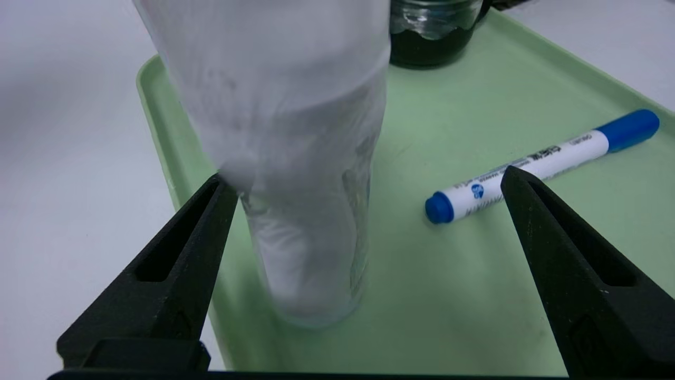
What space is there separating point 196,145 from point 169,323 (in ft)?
0.506

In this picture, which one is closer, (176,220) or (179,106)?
(176,220)

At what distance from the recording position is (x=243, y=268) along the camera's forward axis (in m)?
0.162

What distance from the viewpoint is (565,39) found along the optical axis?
1.009ft

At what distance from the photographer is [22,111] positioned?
0.228m

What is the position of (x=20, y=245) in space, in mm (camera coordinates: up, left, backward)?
(-25, 158, -169)

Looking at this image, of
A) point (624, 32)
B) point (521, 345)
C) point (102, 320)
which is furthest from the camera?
point (624, 32)

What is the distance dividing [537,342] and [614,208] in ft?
0.320

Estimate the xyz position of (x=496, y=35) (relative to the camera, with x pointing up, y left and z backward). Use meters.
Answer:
(0.136, -0.133, -0.291)

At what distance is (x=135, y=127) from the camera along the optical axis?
22.3 centimetres

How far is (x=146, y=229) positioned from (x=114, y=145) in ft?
0.236

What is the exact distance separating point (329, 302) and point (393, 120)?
13.7cm

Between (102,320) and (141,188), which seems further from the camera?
(141,188)

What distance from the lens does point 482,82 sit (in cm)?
25.8

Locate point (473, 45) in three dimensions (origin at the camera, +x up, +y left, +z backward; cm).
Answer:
(12.6, -11.2, -28.8)

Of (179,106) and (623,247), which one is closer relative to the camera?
(623,247)

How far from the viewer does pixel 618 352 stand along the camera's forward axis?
0.227 ft

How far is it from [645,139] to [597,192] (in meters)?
0.043

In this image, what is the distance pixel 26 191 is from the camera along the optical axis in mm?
189

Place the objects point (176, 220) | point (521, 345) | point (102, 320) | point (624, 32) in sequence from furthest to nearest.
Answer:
point (624, 32) → point (521, 345) → point (176, 220) → point (102, 320)

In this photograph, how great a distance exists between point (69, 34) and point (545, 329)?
0.401 metres

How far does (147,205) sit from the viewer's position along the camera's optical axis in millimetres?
186

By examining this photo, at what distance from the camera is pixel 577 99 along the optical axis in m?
0.245
